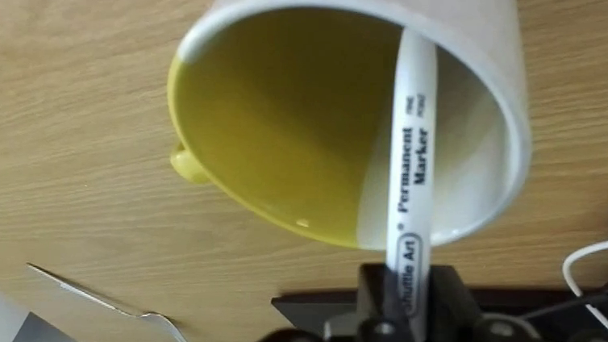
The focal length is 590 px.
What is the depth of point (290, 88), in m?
0.22
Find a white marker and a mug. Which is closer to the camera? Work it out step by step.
White marker: pixel (411, 209), depth ≈ 15.0 cm
Mug: pixel (282, 70), depth ≈ 21.8 cm
Comparison: 15.0 < 21.8
Closer to the camera: white marker
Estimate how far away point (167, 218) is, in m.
0.45
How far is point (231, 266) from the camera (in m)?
0.49
